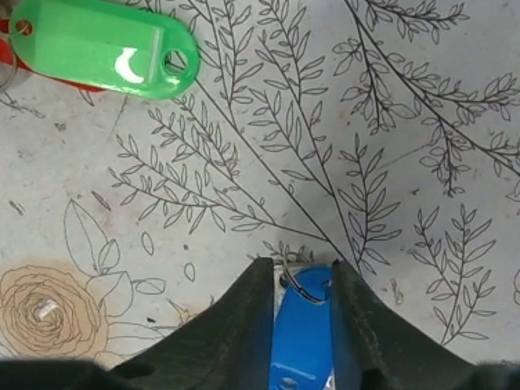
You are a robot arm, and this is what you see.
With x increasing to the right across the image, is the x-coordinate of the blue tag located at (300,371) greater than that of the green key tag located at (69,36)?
Yes
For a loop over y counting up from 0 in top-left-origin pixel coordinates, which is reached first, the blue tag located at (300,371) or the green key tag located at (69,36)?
The green key tag
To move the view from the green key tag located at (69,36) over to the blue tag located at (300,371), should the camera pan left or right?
Right
